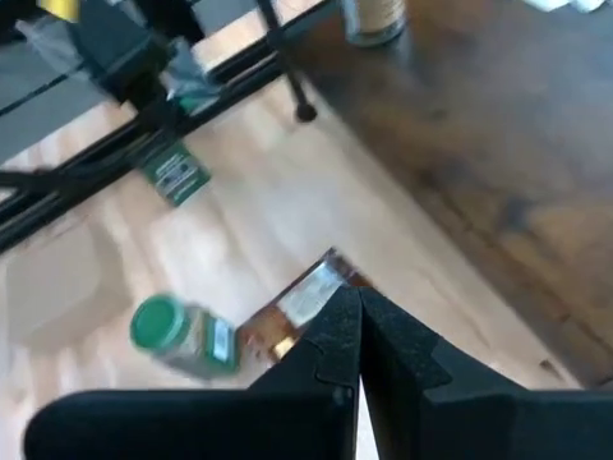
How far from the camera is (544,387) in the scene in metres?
0.305

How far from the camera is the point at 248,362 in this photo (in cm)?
38.4

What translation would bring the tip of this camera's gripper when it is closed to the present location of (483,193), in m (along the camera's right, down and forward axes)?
(0.109, -0.044, 0.170)

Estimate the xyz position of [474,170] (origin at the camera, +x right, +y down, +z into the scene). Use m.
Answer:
(0.120, -0.042, 0.290)

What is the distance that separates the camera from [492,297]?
0.350 meters

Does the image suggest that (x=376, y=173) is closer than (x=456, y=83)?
No

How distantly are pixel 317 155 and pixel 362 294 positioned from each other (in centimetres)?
40.7

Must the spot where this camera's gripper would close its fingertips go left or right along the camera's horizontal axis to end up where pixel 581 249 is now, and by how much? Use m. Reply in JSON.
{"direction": "right", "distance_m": 0.152}

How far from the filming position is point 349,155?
47.7cm

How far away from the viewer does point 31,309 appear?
0.424 meters

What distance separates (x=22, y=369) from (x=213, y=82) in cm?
42.9

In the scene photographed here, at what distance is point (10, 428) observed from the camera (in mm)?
419

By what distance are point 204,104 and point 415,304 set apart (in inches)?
15.38

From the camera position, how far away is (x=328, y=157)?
484 mm

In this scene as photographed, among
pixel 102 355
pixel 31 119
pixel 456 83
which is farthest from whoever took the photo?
pixel 31 119

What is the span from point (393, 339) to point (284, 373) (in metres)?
0.022

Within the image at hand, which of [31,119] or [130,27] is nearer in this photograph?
[130,27]

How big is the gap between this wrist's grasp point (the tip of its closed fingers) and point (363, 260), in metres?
0.298

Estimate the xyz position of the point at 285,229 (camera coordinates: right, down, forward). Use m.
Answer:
(-0.023, -0.001, 0.449)

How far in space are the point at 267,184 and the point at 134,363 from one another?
0.785 ft

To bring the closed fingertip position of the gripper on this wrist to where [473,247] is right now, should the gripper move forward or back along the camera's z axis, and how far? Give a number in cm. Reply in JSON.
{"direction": "forward", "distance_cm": 15.4}

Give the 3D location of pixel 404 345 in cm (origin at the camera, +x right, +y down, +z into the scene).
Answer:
(1.7, 2.0, 7.0)

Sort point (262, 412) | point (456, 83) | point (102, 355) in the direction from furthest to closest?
point (102, 355) → point (456, 83) → point (262, 412)

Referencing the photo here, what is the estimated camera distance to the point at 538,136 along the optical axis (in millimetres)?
288

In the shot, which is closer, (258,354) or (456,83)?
(456,83)

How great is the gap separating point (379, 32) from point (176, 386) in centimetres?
38.1

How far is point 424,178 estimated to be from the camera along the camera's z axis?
30.0 centimetres
